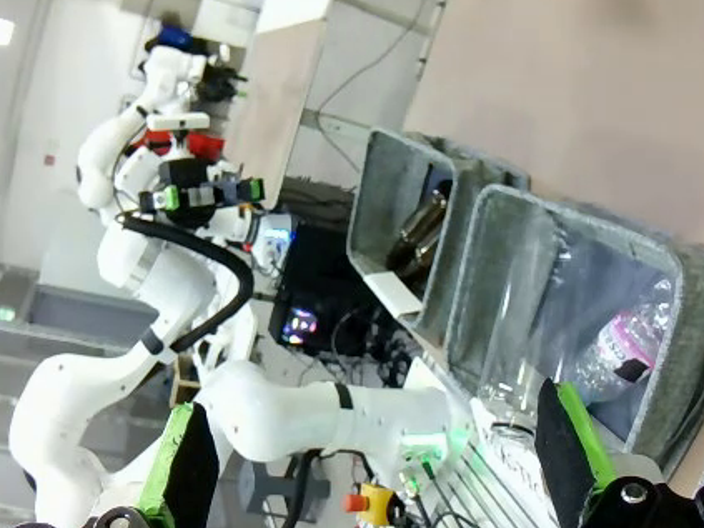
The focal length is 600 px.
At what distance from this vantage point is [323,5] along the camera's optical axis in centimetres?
177.5

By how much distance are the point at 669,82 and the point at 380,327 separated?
210.9 centimetres

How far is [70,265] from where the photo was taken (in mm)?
5238

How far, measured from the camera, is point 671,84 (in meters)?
0.533

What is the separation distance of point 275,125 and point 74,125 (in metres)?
3.735

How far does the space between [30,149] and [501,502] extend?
5.179 meters

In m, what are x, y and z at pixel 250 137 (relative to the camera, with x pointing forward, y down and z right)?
(2.262, -0.483, -0.388)

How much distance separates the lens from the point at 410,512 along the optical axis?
3.420ft

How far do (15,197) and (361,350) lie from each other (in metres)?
3.906

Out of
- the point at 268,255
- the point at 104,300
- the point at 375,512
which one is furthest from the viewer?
the point at 104,300

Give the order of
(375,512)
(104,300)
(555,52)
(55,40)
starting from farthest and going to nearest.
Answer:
(104,300) > (55,40) > (375,512) > (555,52)

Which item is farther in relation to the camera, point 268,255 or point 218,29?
point 218,29

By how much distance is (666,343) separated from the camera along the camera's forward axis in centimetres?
39.0

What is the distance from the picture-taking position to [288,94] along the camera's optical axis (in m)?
1.896

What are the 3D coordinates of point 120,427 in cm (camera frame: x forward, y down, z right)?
(415.2, 120.2, -170.9)

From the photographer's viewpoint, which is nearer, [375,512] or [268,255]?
[375,512]

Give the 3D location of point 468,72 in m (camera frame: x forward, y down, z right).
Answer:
(0.908, -0.300, 0.182)

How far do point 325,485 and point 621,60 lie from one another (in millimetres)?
2841

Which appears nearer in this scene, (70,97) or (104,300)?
(70,97)

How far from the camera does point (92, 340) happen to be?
4854mm

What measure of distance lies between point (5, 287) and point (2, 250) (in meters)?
0.416

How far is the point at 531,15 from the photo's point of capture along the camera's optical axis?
772mm

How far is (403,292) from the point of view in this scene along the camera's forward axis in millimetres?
839
